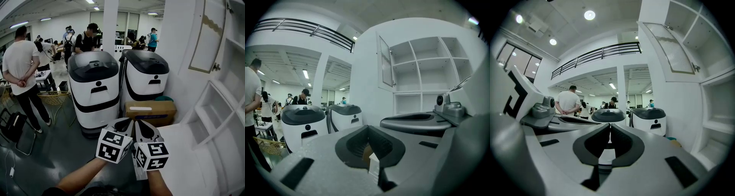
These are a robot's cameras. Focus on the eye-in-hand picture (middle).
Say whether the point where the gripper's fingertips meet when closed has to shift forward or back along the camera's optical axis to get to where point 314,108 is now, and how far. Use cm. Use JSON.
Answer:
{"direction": "forward", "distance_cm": 37.9}

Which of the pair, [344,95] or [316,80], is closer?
[316,80]

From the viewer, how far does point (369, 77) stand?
1171 mm

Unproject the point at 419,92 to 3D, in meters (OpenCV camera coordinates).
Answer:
(0.472, -0.042, 0.420)

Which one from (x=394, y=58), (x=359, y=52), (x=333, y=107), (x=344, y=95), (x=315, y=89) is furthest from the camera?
(x=344, y=95)

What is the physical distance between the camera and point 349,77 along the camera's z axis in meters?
3.142

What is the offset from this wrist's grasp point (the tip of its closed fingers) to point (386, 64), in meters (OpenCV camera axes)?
(0.166, -0.356, 0.372)

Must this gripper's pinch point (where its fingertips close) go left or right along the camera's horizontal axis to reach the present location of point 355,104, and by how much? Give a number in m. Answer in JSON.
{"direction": "left", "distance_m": 0.320}

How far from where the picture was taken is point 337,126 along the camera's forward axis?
0.742 m

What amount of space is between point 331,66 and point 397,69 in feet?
7.244

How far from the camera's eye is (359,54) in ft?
4.903

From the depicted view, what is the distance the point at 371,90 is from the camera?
1.116 meters

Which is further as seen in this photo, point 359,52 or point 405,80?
point 359,52

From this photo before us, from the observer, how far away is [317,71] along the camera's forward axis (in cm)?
101.8

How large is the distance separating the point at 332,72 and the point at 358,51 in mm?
1700

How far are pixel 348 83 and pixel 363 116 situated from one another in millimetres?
3163

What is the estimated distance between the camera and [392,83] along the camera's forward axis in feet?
1.846

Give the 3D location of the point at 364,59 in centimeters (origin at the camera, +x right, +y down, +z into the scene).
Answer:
(-7.7, -96.3, 131.4)

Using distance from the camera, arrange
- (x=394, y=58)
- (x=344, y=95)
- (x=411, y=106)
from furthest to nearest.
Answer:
(x=344, y=95) > (x=394, y=58) > (x=411, y=106)

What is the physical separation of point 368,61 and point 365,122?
1.393 metres

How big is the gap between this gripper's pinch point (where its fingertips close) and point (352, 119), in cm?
84.0

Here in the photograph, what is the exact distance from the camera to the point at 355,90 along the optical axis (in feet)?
4.871

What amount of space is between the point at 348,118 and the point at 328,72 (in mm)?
2509

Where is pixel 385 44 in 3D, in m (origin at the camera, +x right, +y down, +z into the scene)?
(0.204, -0.603, 0.520)

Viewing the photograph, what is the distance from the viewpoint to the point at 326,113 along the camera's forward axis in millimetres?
924

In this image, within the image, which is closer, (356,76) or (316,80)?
(316,80)

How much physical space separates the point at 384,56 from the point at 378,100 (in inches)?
27.14
